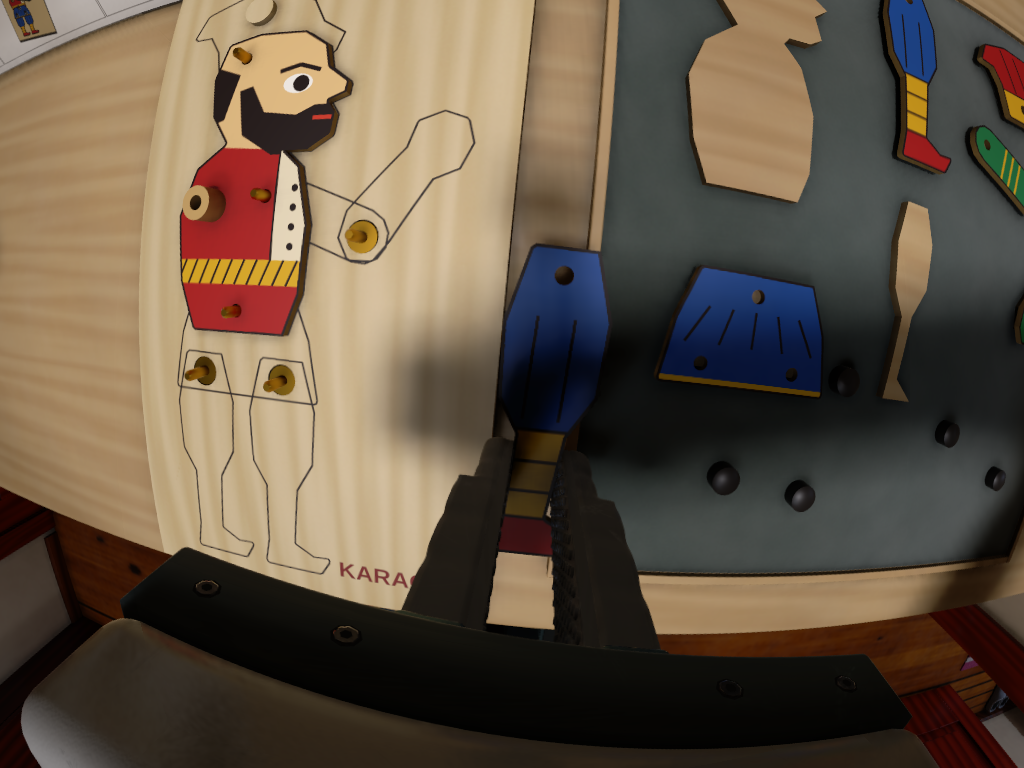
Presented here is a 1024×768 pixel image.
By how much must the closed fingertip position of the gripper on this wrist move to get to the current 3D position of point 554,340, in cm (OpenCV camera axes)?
(0.7, -5.2, -1.6)

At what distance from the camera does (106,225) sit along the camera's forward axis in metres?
0.251

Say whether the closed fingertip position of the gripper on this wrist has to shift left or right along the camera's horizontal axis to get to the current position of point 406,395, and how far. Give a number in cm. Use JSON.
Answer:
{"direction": "left", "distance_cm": 6.1}

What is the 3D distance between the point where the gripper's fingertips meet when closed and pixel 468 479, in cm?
5.4

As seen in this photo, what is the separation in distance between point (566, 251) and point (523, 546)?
12.1 centimetres

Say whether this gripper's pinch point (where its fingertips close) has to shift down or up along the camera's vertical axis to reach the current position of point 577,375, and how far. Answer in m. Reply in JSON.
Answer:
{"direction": "up", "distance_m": 0.039}

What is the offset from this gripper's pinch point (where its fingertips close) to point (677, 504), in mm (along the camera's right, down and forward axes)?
(82, 30, 56)

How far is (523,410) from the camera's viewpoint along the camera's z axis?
195 mm

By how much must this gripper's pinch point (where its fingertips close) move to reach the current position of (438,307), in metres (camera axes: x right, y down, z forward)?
(-0.043, -0.072, 0.033)

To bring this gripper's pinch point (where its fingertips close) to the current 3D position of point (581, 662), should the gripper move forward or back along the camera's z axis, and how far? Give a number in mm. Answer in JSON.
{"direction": "back", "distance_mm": 137}

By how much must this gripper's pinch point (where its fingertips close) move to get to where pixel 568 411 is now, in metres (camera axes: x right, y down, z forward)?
(0.013, -0.025, -0.011)

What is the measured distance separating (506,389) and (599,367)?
3.6cm

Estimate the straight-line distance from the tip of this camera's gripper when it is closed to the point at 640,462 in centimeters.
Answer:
7.9

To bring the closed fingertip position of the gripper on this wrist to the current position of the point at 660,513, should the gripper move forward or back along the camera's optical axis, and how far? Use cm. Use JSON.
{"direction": "forward", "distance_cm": 5.7}

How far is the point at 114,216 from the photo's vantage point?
0.818ft

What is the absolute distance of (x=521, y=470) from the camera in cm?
20.0

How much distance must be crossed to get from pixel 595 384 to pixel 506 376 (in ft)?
0.112

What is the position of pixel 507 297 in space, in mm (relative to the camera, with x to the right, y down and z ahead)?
(-2, -43, 251)

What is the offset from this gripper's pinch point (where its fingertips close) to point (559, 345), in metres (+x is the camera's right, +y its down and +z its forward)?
(0.009, -0.050, -0.016)

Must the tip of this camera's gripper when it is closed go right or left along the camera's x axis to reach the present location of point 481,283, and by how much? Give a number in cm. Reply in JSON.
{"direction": "left", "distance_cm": 2.3}
